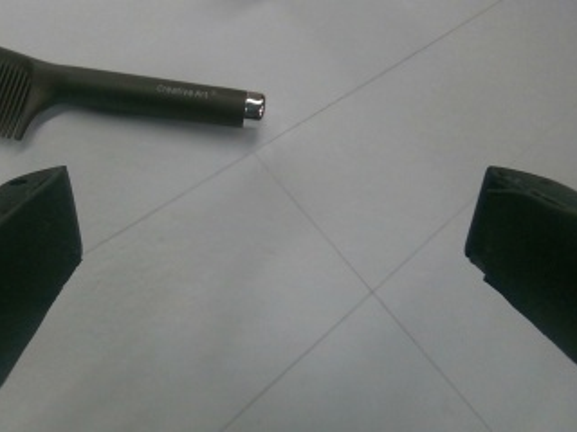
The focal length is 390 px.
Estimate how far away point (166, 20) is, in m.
0.23
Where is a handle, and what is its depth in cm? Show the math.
Position in the image: (92, 89)
Edges: (56, 84), (261, 112)
Size in pixels = √((261 - 56)² + (112 - 84)²) = 207 px
True size ≈ 10.2 cm
Depth = focal length · true size / size in pixels = 390 · 10.2 / 207 = 19.2 cm
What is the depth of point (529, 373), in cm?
18.4
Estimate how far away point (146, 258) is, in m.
0.18
